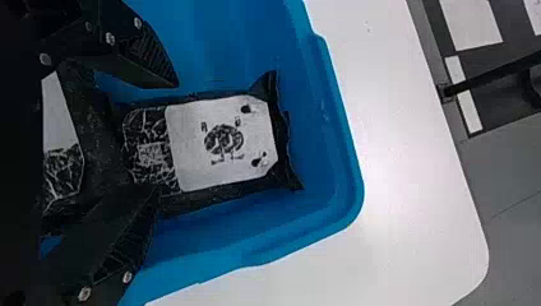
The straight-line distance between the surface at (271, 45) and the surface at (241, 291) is 0.181 m.
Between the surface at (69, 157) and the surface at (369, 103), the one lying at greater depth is the surface at (369, 103).
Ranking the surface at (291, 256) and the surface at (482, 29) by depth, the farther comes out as the surface at (482, 29).
